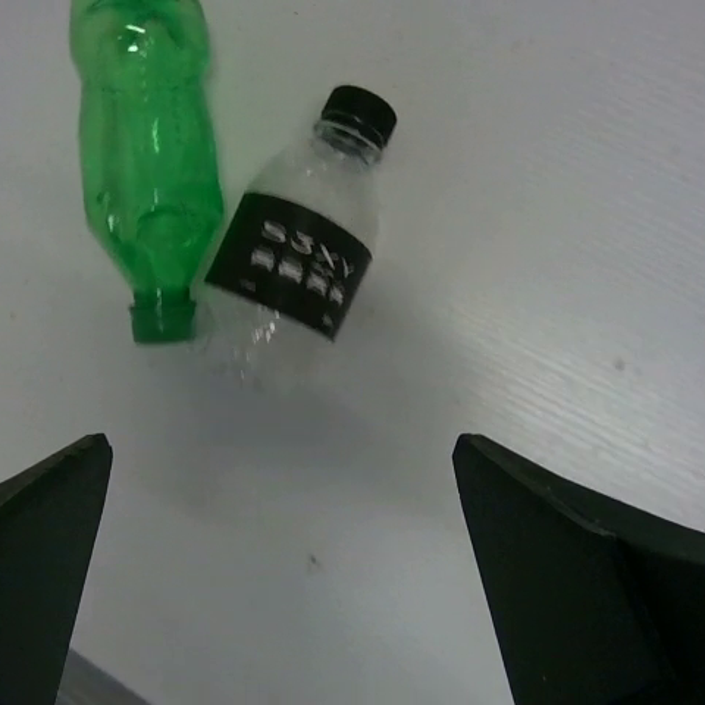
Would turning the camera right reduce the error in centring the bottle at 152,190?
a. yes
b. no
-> b.
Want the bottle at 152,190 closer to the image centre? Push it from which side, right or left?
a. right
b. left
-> b.
